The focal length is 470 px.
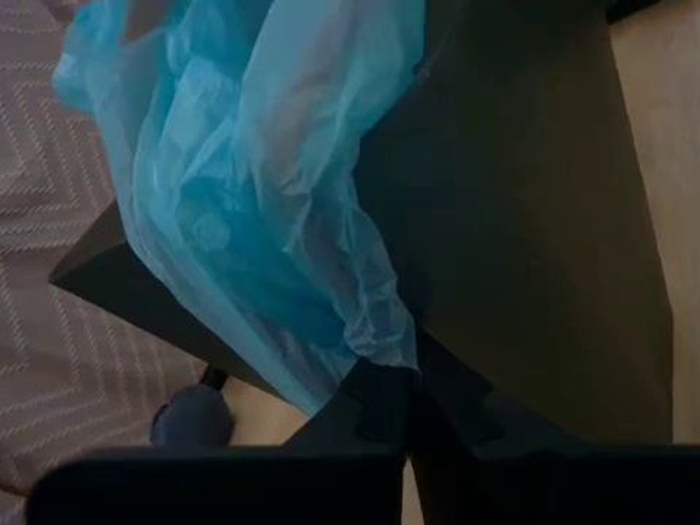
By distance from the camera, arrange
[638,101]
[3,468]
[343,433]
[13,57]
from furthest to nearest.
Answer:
[13,57], [3,468], [638,101], [343,433]

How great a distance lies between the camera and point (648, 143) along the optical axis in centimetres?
35.5

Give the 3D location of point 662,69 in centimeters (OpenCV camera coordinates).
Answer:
(27.2, -16.8, 39.8)

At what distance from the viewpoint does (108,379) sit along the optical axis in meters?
1.019

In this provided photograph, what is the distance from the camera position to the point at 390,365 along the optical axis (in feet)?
0.276

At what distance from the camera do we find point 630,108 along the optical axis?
39.3 cm

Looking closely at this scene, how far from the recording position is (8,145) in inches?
39.16

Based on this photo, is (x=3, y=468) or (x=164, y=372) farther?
(x=164, y=372)

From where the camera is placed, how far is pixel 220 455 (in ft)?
0.115

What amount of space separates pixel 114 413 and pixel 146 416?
7.1 centimetres

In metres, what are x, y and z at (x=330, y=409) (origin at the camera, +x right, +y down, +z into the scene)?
(-0.003, 0.021, 0.066)

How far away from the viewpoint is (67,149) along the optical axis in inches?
42.29

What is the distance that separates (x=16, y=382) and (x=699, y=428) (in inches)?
41.77

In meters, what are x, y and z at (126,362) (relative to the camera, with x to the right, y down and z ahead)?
(-0.495, 0.222, 1.053)

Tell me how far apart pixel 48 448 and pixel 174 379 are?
28.4cm

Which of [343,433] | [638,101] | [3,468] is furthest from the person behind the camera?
[3,468]

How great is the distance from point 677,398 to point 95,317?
1.073m

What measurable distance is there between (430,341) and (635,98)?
41.1cm

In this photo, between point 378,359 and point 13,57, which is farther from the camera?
point 13,57

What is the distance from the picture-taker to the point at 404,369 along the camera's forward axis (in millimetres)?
83

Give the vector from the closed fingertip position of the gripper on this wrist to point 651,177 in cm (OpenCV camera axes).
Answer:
(20.4, -8.2, 22.4)

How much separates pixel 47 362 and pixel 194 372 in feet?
1.035

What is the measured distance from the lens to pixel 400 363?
8.5 cm

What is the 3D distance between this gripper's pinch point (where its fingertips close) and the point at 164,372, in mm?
1120

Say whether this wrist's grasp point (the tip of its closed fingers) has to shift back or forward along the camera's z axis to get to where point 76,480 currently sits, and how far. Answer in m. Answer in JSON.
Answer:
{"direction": "back", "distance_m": 0.074}

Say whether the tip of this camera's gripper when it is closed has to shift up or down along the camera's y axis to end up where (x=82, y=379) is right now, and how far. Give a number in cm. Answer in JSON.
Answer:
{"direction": "down", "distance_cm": 22.3}

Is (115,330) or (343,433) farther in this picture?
(115,330)
